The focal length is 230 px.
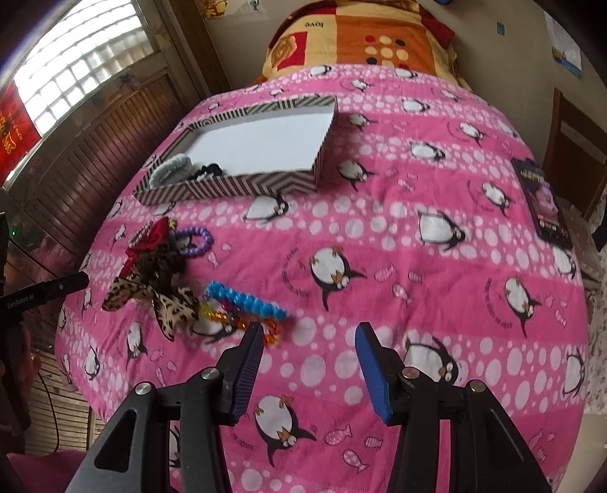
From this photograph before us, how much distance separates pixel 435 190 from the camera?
0.230 meters

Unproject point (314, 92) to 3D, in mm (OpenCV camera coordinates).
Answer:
(18, -362, 379)

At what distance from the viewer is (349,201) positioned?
0.797ft

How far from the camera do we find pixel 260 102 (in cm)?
41.9

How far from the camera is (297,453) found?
13.6 centimetres

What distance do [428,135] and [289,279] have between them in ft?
0.990

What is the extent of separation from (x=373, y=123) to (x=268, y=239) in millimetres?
265

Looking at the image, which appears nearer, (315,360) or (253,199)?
(315,360)

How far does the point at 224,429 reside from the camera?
0.153 meters

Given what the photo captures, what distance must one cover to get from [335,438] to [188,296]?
0.181m

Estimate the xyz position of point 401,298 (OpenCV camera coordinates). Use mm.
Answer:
(79, 24, 181)

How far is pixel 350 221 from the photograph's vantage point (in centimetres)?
22.9

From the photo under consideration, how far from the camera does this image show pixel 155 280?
207mm

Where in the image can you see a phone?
(542, 204)

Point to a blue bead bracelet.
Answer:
[247, 301]

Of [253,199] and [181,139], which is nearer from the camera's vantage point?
[253,199]

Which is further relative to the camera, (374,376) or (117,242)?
(117,242)

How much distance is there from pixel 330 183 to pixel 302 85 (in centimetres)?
34.4

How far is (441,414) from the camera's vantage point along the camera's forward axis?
0.061 metres
